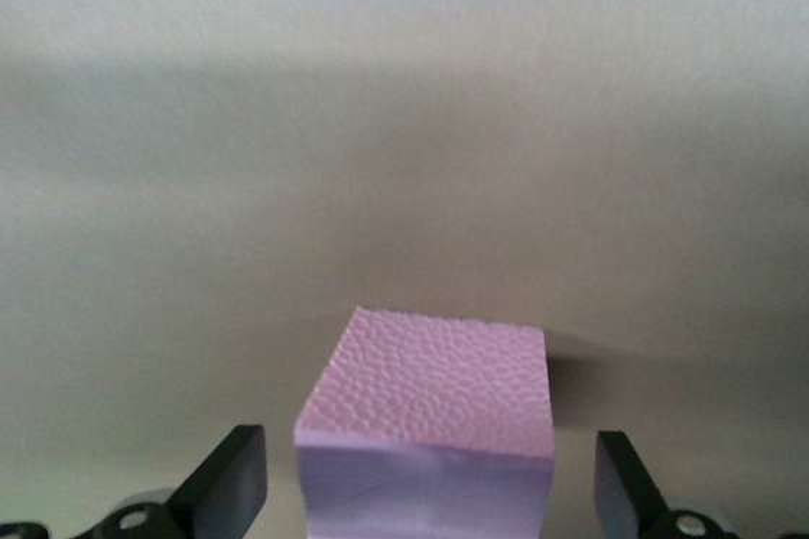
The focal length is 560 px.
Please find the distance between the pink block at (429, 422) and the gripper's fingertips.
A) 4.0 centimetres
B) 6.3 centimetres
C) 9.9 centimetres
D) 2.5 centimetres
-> A
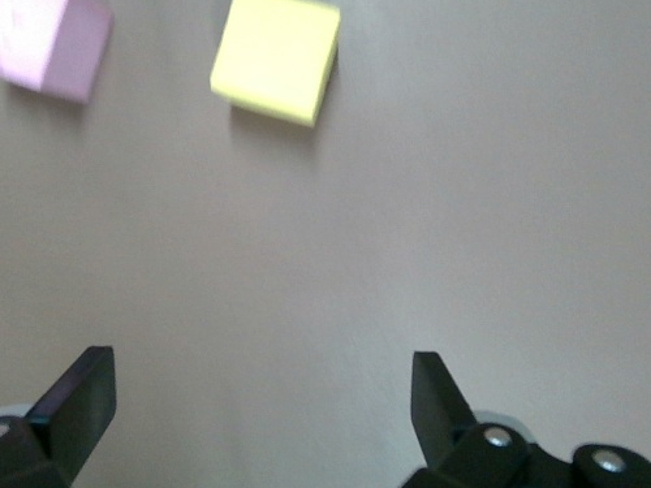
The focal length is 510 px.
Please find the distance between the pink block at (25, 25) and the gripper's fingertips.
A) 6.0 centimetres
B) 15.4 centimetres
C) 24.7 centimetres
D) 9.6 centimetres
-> C
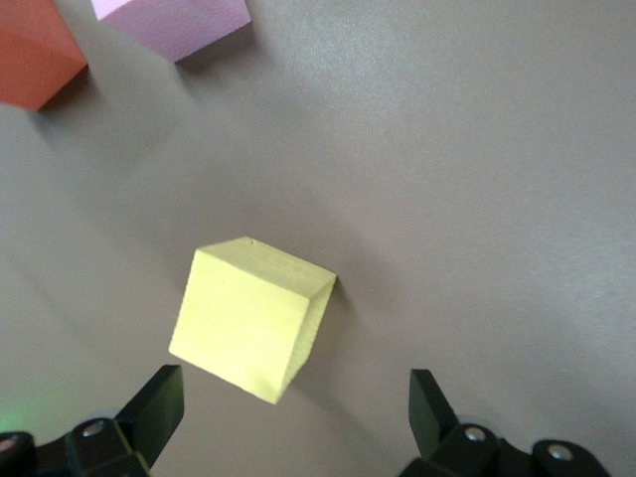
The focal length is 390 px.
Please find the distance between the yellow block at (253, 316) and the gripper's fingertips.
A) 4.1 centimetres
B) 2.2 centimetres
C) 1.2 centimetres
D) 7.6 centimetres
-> A
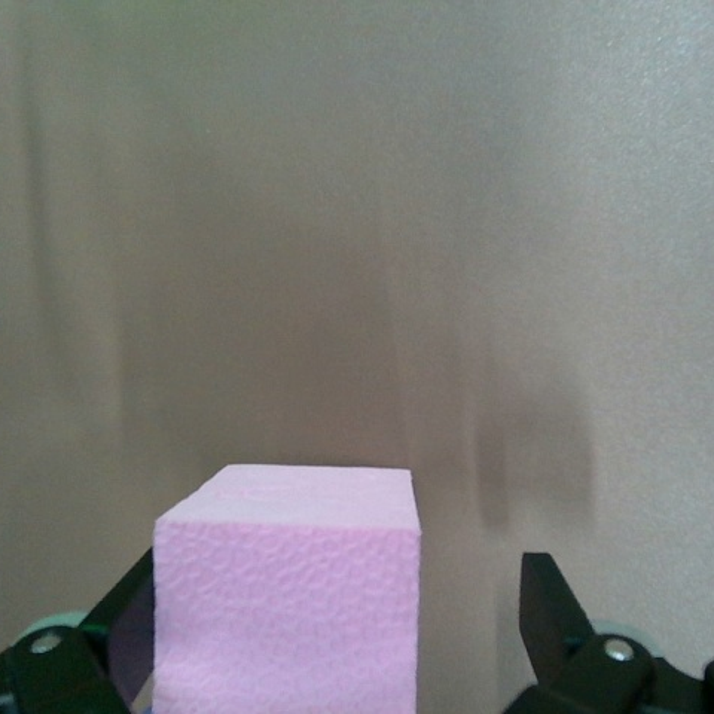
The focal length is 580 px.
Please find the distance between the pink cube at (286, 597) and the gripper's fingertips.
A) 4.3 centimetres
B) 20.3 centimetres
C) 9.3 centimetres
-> A
